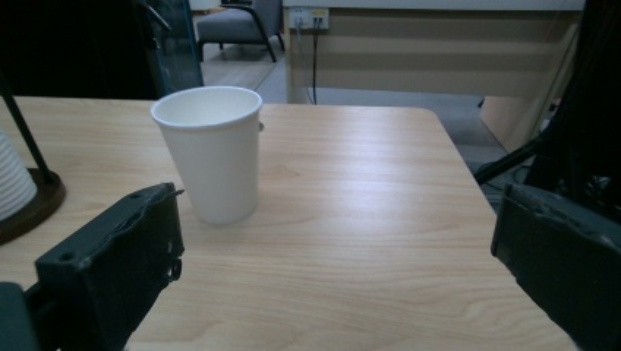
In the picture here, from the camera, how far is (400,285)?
0.204m

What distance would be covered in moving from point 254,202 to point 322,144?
133 millimetres

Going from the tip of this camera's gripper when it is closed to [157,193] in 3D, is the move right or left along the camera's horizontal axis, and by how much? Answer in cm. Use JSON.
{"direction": "left", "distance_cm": 4.7}

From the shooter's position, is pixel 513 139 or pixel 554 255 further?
pixel 513 139

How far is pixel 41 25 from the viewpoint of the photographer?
115.3 centimetres

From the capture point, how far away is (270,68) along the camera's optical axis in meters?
3.027

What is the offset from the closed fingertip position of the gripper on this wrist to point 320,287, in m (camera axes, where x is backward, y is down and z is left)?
(-0.091, 0.065, 0.002)

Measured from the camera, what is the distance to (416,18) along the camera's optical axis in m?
1.333

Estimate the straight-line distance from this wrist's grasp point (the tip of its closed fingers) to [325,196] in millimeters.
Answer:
171

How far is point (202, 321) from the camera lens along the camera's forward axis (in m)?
0.184

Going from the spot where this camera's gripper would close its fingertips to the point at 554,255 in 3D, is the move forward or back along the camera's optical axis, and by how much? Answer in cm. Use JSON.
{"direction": "back", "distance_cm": 4.3}

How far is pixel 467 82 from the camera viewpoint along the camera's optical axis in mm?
1456

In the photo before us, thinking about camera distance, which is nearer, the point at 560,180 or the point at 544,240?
the point at 544,240

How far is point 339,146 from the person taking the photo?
360mm

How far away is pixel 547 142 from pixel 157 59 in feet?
5.505

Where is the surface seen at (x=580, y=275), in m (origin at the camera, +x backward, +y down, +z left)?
(-0.064, 0.020, -0.055)

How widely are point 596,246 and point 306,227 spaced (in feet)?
0.656

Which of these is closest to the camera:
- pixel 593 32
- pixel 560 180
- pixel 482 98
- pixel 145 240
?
pixel 145 240

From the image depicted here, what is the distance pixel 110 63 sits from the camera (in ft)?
4.285

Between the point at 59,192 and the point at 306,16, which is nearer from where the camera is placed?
the point at 59,192

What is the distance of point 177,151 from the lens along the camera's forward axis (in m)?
0.213

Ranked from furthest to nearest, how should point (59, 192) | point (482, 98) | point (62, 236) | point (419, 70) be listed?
point (482, 98) → point (419, 70) → point (59, 192) → point (62, 236)

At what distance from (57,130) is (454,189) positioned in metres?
0.470

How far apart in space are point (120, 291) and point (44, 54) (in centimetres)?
157.0

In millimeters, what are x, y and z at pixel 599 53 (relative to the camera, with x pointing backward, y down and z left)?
(-960, -370, -880)

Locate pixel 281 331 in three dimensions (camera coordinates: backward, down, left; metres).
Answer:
(-0.179, 0.088, 0.016)

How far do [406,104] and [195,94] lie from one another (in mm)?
2175
